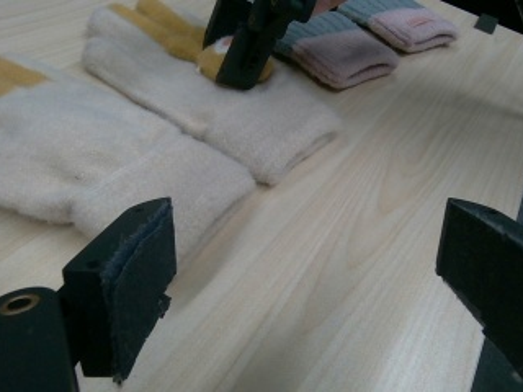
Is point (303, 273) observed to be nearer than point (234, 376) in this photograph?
No

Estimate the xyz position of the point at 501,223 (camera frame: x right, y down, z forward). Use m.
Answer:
(0.053, 0.006, 0.076)

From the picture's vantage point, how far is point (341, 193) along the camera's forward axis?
201mm

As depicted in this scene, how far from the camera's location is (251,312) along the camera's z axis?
0.498 feet

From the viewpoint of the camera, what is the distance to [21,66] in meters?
0.222

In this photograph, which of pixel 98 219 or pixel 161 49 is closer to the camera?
pixel 98 219

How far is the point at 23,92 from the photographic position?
199 millimetres

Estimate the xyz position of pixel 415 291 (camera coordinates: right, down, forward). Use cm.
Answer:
(7.4, 4.6, 16.7)

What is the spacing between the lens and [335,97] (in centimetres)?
25.9

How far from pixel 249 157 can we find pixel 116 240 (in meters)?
0.123

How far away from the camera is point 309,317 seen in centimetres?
15.3

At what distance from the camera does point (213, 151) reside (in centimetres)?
18.8

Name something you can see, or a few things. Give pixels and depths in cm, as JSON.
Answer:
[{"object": "gloves", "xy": [34, 154], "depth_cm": 17.2}]

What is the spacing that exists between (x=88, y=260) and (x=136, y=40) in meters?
0.229

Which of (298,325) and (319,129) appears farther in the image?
(319,129)

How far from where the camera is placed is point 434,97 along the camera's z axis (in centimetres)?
27.7

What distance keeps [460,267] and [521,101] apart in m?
0.288

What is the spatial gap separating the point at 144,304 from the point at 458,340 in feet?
0.466
